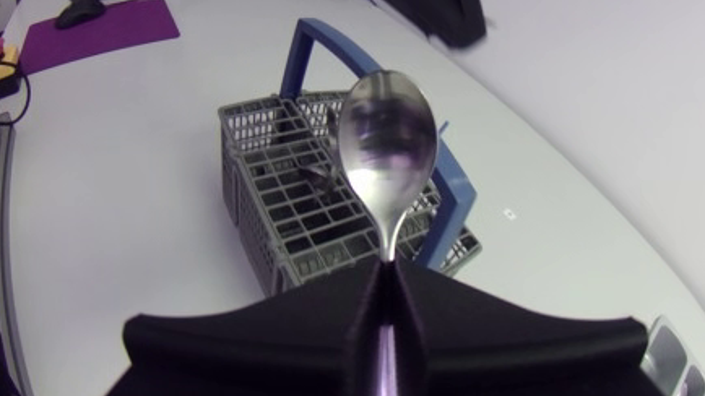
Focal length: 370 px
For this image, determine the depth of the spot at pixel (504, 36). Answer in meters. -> 0.681 m
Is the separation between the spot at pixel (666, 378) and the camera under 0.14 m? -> no
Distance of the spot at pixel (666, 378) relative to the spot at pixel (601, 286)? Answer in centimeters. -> 18.0 cm
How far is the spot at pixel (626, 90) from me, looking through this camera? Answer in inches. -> 20.1 in
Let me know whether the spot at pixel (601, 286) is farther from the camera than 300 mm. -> yes
